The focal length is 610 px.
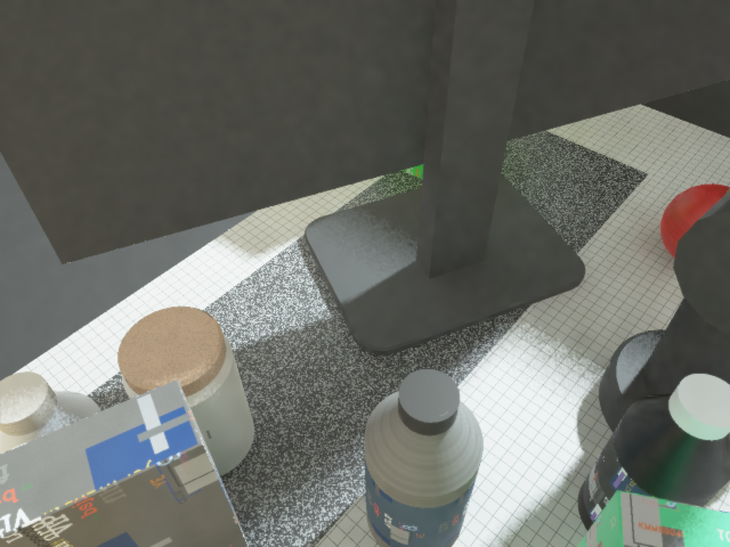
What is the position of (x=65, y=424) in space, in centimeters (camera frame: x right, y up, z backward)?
(-15.9, -8.0, -32.4)

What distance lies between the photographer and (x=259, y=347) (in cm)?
49.7

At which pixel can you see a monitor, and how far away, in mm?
(329,115), 406 mm

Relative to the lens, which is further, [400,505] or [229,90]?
[229,90]

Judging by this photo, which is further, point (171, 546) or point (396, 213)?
point (396, 213)

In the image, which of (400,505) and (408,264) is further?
(408,264)

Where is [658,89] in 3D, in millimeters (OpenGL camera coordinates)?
(250, 157, -520)

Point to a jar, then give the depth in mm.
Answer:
[199,372], 342 mm

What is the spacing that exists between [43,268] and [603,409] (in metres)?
1.47

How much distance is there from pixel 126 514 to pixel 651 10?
0.48 m

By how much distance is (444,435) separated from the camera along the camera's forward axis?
0.995 ft

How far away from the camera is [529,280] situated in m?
0.53

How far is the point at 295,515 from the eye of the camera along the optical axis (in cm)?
40.5

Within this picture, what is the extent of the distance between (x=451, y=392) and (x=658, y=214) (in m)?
0.41

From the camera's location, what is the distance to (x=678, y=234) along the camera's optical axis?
1.710 feet

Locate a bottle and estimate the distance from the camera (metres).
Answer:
(421, 463), 0.305 metres

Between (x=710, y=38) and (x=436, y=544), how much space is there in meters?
0.45

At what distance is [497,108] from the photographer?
0.42m

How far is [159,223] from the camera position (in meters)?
0.41

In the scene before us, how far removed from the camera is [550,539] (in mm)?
393
